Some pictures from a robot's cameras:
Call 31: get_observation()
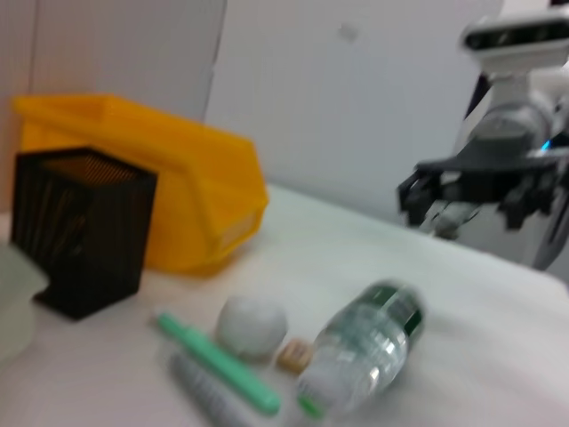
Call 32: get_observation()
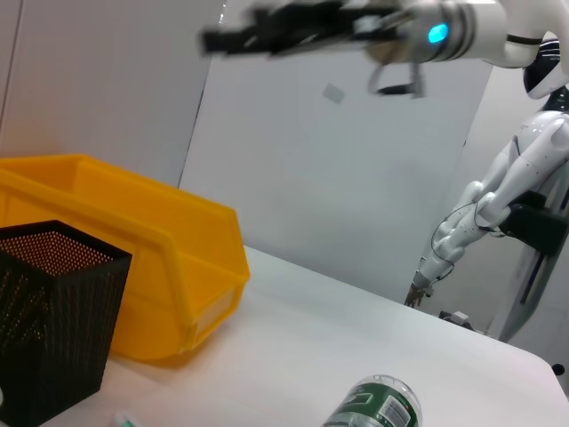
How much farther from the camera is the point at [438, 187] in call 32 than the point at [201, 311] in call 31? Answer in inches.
13.7 inches.
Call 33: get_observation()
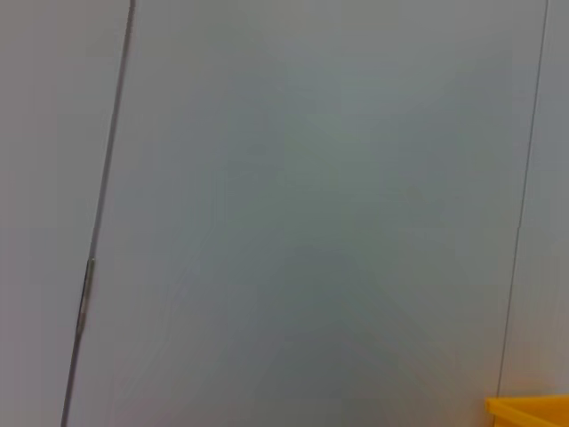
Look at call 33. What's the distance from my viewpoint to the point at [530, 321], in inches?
Approximately 21.8 inches.
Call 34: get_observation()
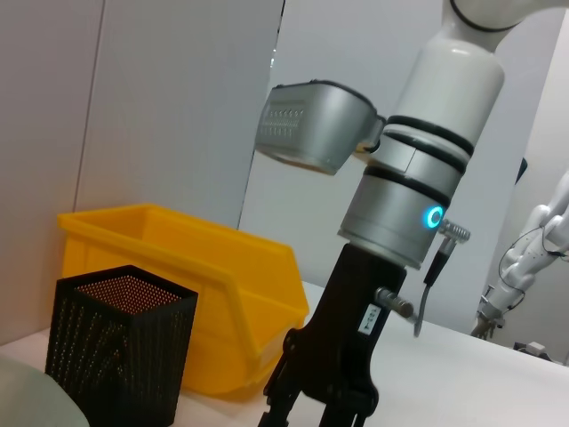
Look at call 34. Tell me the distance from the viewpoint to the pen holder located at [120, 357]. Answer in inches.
Approximately 14.1 inches.
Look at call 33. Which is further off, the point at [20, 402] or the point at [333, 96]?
The point at [333, 96].
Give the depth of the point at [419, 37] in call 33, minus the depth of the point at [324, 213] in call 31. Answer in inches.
-13.7 inches.
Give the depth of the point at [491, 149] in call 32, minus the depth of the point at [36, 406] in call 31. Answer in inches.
86.3 inches.
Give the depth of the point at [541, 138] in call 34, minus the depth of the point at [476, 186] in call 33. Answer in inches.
75.6 inches.
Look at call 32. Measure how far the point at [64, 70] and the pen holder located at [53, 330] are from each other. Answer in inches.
Approximately 11.6 inches.
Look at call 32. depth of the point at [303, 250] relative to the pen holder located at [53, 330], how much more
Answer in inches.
Approximately 20.7 inches.
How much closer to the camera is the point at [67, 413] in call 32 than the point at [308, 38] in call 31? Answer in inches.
18.1 inches.
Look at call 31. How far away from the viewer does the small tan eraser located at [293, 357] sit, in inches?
Approximately 16.0 inches.
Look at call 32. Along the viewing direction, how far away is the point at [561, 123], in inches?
Approximately 70.2 inches.
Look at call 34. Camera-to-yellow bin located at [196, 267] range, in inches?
Approximately 17.9 inches.
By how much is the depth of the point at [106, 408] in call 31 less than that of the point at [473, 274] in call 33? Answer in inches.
7.2 inches.
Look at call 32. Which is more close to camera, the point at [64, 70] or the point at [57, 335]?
The point at [57, 335].
